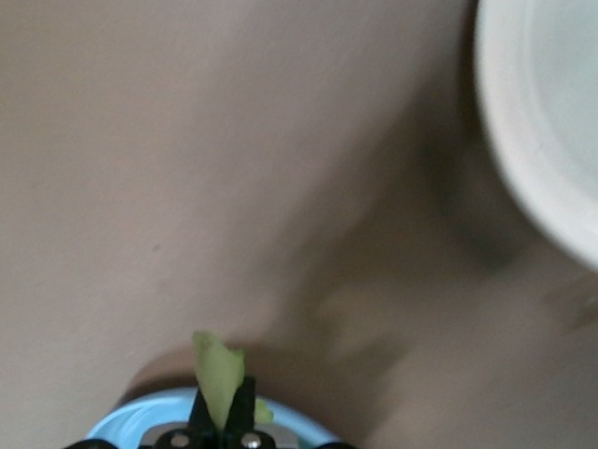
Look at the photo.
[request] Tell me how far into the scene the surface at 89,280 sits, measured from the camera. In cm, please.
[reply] 26 cm.
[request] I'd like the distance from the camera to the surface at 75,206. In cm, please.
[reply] 24 cm.
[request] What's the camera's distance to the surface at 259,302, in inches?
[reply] 10 in.
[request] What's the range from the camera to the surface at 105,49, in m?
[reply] 0.20 m.
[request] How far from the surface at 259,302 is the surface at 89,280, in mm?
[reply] 97 mm.
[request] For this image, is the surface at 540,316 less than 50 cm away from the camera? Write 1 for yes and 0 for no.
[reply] 1
